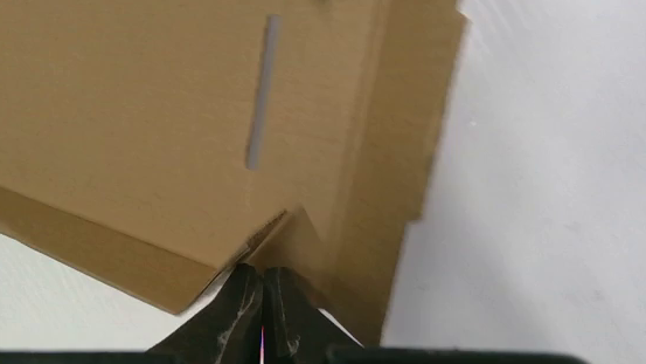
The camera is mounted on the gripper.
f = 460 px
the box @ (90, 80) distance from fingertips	12.4cm
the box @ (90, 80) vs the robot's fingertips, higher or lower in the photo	higher
